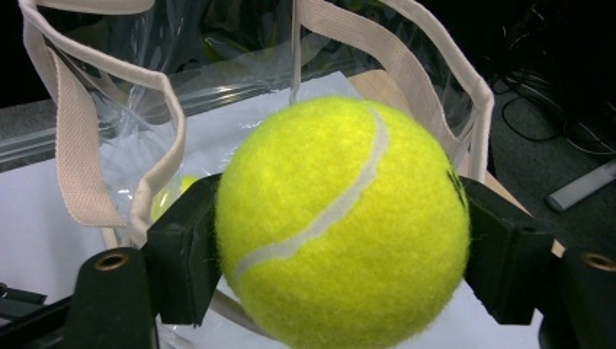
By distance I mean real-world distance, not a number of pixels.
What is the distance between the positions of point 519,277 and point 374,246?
36 mm

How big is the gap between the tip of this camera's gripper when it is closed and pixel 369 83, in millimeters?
413

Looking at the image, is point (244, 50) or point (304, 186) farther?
point (244, 50)

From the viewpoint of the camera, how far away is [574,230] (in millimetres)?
1153

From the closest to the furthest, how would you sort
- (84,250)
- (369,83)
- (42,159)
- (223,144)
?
(84,250)
(223,144)
(369,83)
(42,159)

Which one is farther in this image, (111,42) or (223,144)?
(223,144)

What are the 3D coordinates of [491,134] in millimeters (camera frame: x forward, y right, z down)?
(1373, 806, -173)

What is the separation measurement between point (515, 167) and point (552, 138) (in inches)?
11.74

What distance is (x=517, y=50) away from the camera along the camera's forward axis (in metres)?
1.530

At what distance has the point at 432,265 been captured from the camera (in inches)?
2.57

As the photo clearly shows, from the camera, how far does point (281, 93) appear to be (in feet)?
1.424

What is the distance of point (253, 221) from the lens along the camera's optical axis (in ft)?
0.222

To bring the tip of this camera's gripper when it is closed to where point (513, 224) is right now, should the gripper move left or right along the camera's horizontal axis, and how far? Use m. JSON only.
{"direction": "right", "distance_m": 0.037}

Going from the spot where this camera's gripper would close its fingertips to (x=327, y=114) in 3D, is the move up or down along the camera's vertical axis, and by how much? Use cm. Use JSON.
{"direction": "up", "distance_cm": 2.0}

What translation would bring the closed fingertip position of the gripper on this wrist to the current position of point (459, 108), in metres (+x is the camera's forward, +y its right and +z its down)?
(0.074, 0.081, -0.045)

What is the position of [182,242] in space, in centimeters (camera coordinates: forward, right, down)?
(6.7, -2.7, 1.4)

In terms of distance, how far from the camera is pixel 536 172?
1285 mm

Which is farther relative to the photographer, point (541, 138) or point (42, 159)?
point (541, 138)

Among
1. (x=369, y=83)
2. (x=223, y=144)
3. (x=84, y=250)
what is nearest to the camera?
(x=84, y=250)

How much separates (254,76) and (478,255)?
309 millimetres

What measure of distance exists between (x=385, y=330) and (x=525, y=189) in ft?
4.713

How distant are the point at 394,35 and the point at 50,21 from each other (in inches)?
8.78

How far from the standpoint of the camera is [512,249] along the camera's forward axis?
0.226 ft

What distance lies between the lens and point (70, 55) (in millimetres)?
176

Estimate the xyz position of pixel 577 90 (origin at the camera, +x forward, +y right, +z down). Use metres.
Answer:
(1.348, 1.162, -0.358)

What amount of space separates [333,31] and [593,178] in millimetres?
1510

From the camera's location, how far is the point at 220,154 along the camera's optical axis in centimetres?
37.2
